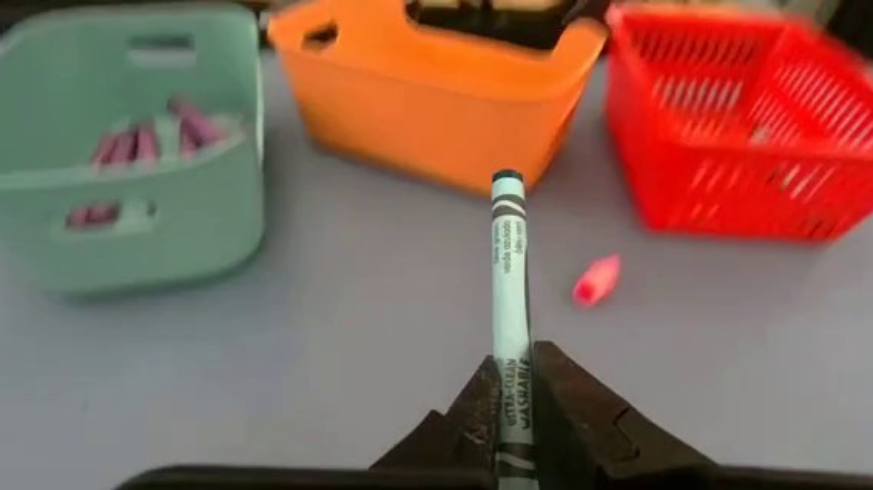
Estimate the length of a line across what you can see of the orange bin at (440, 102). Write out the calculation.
Actual size ~ 13.7 cm
Edge pixels: (291, 81), (573, 111)
Size in pixels = sqrt((573 - 291)**2 + (111 - 81)**2) = 284 px
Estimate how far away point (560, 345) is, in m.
0.186
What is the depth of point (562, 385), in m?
0.082
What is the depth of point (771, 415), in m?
0.168
